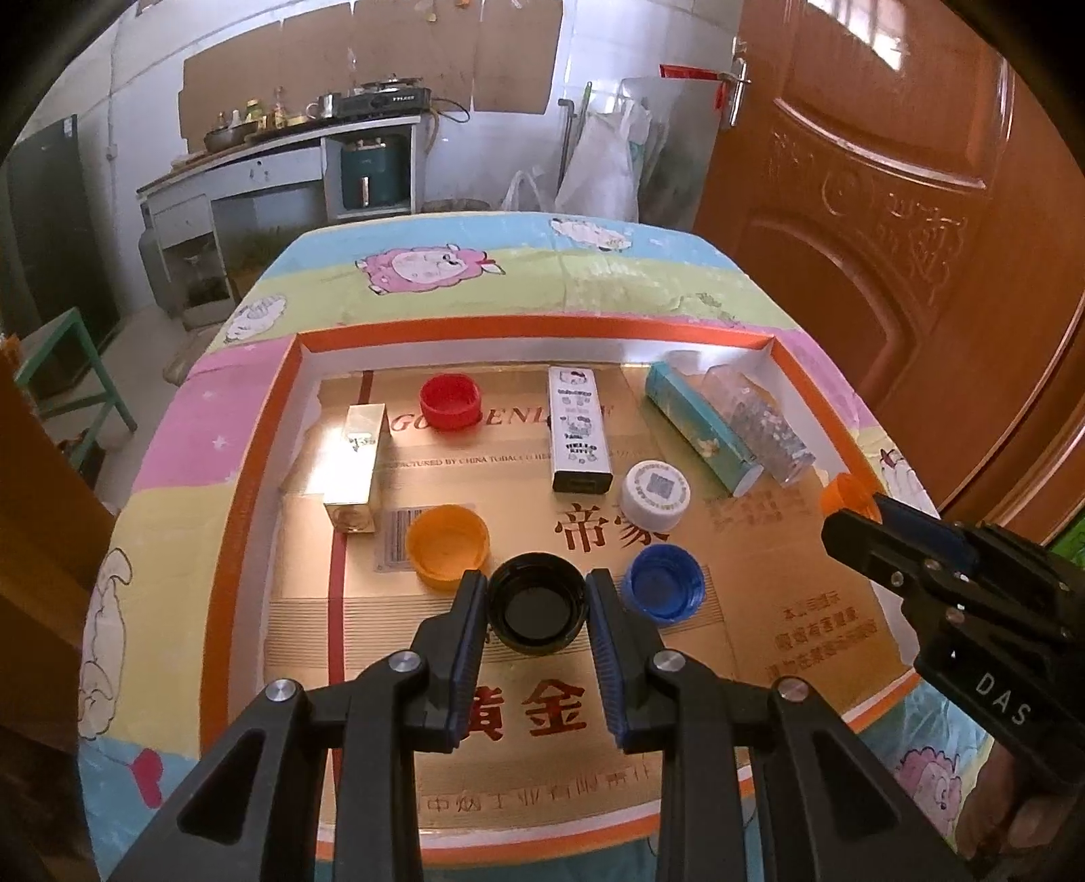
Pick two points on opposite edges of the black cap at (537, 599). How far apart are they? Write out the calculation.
True span ~ 3.2 cm
Opposite edges: (537, 552), (537, 656)
Apparent span = 656 - 552 = 104 px
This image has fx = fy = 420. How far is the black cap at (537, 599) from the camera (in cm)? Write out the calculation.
Distance = focal length * true span / apparent span = 420 * 3.2 / 104 = 12.9 cm
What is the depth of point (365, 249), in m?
0.349
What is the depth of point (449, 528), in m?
0.151
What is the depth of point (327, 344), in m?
0.200
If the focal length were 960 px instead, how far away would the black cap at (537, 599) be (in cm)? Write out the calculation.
Distance = focal length * true span / apparent span = 960 * 3.2 / 104 = 29.5 cm
